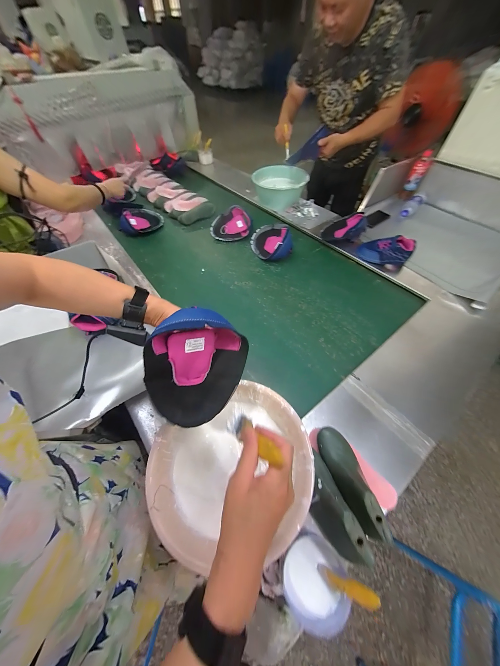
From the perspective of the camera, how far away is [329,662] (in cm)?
78.7

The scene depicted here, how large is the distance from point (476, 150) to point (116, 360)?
178.5 cm

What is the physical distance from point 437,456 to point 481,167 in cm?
144.6

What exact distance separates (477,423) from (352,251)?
1.306 meters

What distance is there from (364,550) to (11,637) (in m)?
0.453

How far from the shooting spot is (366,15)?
86.8 centimetres

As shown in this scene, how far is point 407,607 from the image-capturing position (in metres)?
0.848

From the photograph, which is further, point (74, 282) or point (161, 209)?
point (161, 209)

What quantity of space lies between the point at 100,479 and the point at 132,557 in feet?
0.462

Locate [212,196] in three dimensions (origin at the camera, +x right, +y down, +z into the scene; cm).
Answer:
(-28.8, -105.6, 166.8)

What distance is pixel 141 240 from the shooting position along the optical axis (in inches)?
46.34

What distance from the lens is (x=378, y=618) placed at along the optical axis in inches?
32.97

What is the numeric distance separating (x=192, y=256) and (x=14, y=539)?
1070mm

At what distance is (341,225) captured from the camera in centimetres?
105.4

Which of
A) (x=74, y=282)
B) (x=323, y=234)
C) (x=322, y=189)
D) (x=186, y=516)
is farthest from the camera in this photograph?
(x=322, y=189)

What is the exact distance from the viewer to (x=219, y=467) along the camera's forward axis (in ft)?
1.591

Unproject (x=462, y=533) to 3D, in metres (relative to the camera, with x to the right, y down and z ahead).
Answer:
(0.949, 0.896, 0.964)

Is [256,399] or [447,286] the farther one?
[447,286]

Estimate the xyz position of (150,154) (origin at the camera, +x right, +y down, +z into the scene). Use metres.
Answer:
(-0.869, -1.566, 1.891)

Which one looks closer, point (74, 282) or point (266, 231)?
point (74, 282)

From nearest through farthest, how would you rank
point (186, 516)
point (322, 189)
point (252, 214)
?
point (186, 516) < point (252, 214) < point (322, 189)

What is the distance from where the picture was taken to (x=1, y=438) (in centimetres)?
19.6

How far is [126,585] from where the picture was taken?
1.105ft
